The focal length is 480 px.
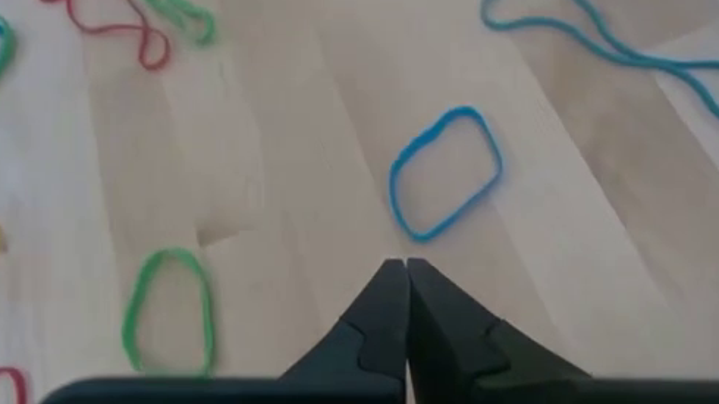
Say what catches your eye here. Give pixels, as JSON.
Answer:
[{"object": "blue band", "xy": [445, 171]}]

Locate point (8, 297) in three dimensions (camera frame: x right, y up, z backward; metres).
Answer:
(-0.187, -0.051, -0.249)

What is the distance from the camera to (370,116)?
248mm

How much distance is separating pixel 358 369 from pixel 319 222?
17.4cm

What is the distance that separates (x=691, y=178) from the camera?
209 millimetres

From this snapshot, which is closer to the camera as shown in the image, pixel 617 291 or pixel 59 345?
pixel 617 291

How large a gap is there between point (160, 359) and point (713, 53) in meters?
0.299

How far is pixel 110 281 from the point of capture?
24.1cm

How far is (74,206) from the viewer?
261 mm

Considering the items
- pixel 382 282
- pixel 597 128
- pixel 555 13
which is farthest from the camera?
pixel 555 13

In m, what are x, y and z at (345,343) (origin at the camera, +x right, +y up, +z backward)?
(-0.002, -0.020, -0.067)

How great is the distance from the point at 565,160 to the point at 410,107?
79 millimetres

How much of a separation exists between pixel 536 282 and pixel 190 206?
17.3cm

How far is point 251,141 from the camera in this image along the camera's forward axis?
0.255 m

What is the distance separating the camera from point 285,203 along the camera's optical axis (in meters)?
0.239

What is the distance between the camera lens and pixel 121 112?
277mm

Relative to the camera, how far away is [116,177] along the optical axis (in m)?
0.262

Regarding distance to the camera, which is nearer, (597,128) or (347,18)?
(597,128)
